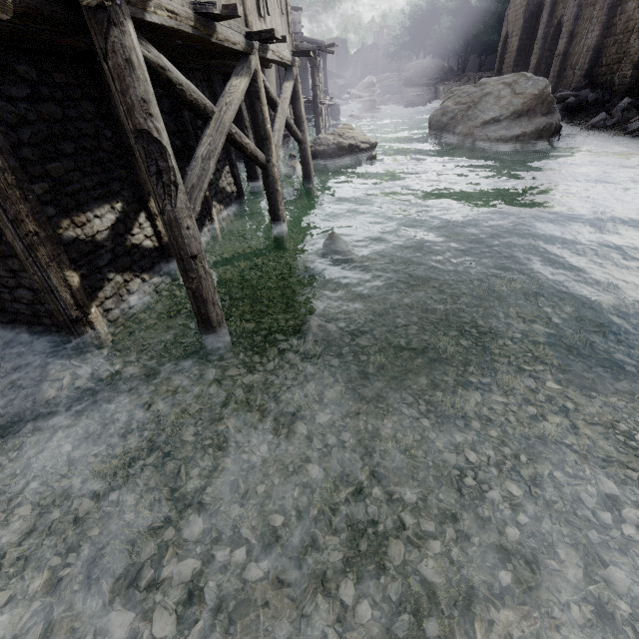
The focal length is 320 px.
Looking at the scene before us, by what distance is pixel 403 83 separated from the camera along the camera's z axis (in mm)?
57688

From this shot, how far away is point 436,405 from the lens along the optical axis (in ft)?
14.9

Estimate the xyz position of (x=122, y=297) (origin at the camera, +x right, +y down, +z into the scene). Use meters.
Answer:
(-3.84, -0.44, 6.22)

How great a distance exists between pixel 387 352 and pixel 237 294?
12.1 ft

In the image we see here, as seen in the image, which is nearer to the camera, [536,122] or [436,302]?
[436,302]

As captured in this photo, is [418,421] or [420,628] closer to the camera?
[420,628]

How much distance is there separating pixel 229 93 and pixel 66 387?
582 cm

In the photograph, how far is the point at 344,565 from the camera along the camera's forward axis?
3.05m

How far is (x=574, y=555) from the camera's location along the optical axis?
3.05 m

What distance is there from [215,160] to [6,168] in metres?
2.69

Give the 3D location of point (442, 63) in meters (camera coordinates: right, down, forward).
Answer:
(21.03, -43.69, 54.50)

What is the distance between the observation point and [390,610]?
2.78 m

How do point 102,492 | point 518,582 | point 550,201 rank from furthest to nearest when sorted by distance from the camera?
1. point 550,201
2. point 102,492
3. point 518,582

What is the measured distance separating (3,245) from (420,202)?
11741mm

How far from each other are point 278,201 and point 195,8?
4.35 metres

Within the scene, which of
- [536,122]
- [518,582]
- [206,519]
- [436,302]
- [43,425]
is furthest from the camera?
[536,122]

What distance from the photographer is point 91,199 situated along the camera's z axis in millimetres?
5535

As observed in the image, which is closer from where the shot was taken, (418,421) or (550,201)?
(418,421)

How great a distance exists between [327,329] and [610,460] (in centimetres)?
414

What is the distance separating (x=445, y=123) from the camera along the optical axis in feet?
64.2

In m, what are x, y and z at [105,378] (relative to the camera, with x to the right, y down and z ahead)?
(-3.43, 0.95, 5.12)

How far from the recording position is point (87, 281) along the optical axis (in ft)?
17.9

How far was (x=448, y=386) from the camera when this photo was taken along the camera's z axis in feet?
15.8
